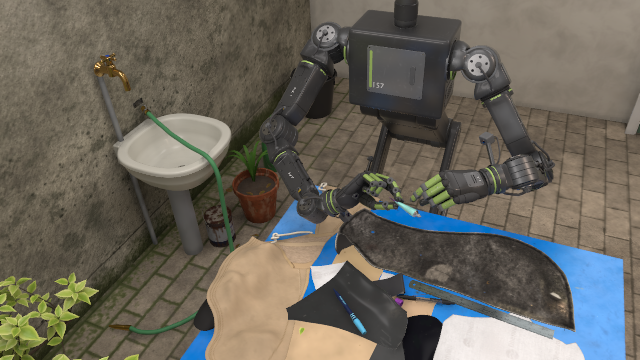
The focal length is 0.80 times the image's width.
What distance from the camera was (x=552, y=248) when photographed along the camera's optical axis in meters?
1.307

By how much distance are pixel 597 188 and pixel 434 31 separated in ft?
5.518

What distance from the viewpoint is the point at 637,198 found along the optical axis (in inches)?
99.09

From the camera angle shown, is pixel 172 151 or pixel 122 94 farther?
pixel 172 151

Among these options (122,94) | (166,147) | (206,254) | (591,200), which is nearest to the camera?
(122,94)

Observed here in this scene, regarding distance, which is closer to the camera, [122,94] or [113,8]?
[113,8]

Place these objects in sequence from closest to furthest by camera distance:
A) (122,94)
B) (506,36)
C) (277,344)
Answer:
(277,344), (122,94), (506,36)

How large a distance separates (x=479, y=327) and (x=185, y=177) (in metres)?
1.187

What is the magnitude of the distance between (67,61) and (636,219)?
2491mm

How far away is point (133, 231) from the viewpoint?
2272 millimetres

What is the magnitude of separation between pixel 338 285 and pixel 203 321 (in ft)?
1.058

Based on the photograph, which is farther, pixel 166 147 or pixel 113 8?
pixel 166 147

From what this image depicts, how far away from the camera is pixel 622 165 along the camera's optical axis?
272.7 centimetres

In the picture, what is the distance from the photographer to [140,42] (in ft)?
6.759

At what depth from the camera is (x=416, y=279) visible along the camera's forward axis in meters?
1.245

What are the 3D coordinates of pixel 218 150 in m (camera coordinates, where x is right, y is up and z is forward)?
(-0.388, 0.113, 1.972)

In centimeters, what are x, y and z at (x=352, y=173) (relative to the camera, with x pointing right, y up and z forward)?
(17.4, 3.5, 277.1)

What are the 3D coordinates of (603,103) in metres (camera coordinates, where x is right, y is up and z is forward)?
(1.663, 0.449, 3.030)

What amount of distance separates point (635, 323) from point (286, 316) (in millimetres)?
1516

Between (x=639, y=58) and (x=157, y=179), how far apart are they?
2596mm

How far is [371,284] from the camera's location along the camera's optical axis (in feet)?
3.976

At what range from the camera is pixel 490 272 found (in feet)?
4.102

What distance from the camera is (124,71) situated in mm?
2014
